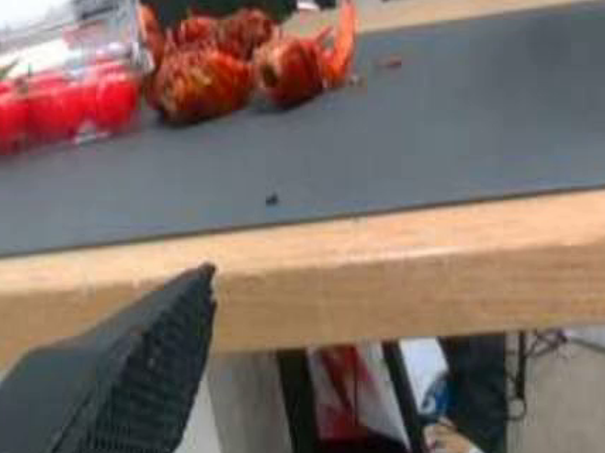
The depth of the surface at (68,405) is 0.091 m.
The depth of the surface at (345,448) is 1.375 m.
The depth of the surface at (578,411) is 1.405 m.
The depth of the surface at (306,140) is 0.326 m.
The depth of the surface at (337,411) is 1.374 m.
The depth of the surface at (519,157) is 0.245 m.
